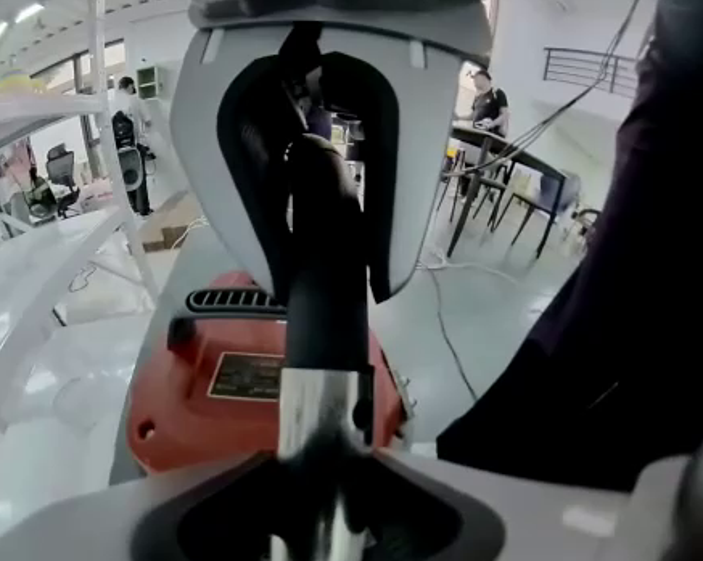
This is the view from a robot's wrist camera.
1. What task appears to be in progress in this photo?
The equipment appears to be positioned over the red object, possibly to grasp it, although the exact task is unclear.
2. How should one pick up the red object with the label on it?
It would be best to lift it by the black handle on its top.
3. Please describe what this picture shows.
The picture shows a wide-angle indoor view in which grey and black equipment with a central shaft sits in front of a red object with a black handle, with people, tables, chairs and white shelving in the background.
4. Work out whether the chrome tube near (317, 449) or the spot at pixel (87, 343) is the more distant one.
the spot at pixel (87, 343)
